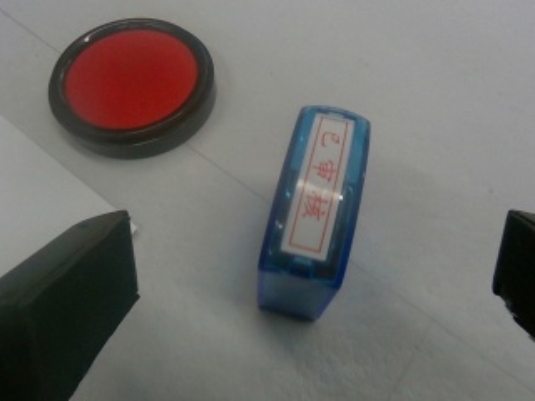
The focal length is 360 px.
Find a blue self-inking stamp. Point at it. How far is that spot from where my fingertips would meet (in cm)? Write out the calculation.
Where the fingertips would meet: pixel (308, 221), depth ≈ 11.2 cm
Blue self-inking stamp: pixel (306, 246), depth ≈ 7.9 cm
Ahead = object depth - fingertip depth = 7.9 - 11.2 = -3.3 cm
Right of the fingertips ≈ -0.3 cm
Down from the fingertips ≈ 0.4 cm
Distance = sqrt(ahead^2 + right^2 + down^2) = sqrt((-3.3)^2 + (-0.3)^2 + 0.4^2) = 3.3 cm
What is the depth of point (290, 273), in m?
0.079
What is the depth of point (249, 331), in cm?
12.5
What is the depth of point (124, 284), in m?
0.085
